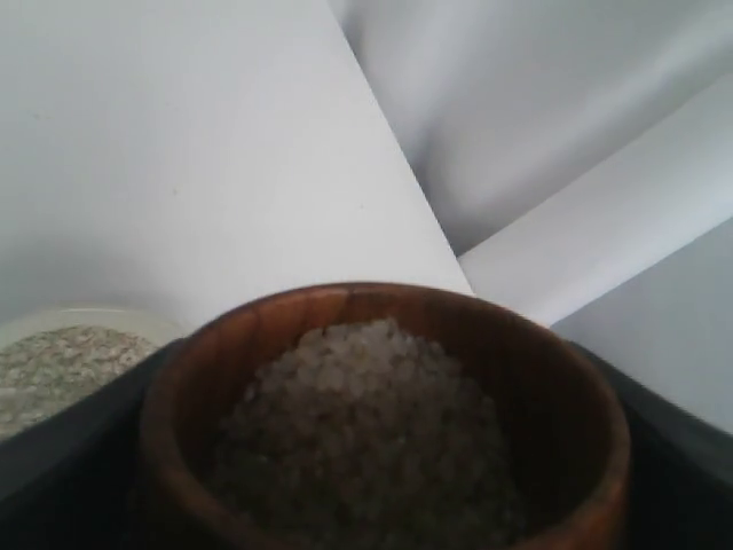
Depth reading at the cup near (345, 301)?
12.2 centimetres or so.

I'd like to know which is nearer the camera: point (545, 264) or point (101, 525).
Point (101, 525) is the nearer one.

